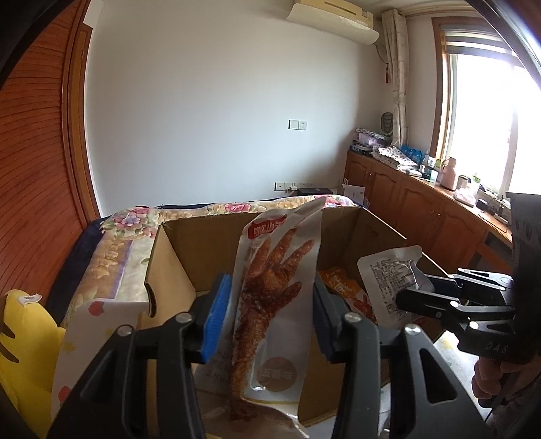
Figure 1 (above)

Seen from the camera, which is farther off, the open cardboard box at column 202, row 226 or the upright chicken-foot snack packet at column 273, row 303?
the open cardboard box

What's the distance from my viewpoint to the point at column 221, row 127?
61.1 inches

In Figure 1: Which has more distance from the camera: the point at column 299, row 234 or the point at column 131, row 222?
the point at column 131, row 222

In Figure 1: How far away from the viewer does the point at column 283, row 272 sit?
4.4 inches

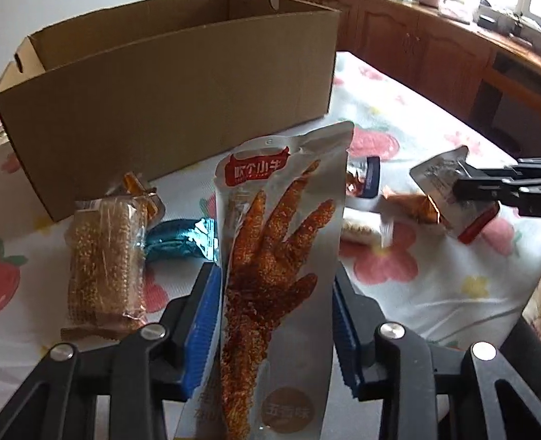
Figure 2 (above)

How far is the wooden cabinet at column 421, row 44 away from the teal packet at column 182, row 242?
58.4 inches

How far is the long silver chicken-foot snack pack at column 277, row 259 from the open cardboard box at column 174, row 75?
6.5 inches

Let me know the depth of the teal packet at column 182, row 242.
7.8 inches

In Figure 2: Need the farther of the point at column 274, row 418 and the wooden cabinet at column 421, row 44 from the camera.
the wooden cabinet at column 421, row 44

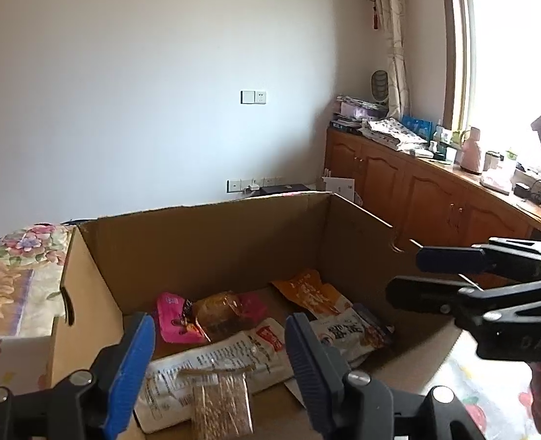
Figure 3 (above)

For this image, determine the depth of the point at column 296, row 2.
63.7 inches

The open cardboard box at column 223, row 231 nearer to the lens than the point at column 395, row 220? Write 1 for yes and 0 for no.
1

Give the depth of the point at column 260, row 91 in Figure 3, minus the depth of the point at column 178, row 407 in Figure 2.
65.4 inches

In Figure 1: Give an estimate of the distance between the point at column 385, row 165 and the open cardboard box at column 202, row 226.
66.0 inches

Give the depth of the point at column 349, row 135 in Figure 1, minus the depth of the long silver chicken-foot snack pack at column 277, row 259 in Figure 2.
68.1 inches

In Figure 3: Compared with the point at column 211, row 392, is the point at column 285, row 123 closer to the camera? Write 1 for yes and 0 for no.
0

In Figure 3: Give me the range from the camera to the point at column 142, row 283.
11.8 inches

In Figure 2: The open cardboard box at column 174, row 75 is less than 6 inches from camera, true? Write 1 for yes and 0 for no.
0

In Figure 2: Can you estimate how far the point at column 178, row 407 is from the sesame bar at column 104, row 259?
3.6 inches

